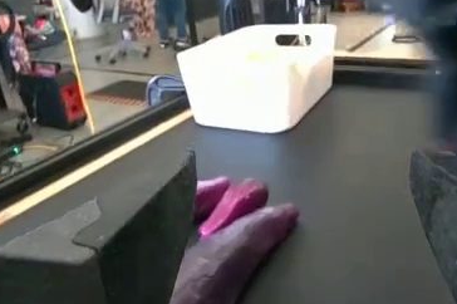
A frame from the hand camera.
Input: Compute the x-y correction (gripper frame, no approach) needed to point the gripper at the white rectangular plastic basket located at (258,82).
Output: The gripper should go 22 mm left and 78 mm down.
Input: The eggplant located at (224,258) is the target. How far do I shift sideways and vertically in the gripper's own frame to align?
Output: To center the eggplant located at (224,258) on the tool axis, the gripper moves 36 mm left and 115 mm down.
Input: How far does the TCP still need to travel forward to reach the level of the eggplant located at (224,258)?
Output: Around 93 mm to go.
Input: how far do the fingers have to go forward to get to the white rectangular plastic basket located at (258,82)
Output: It's 307 mm.
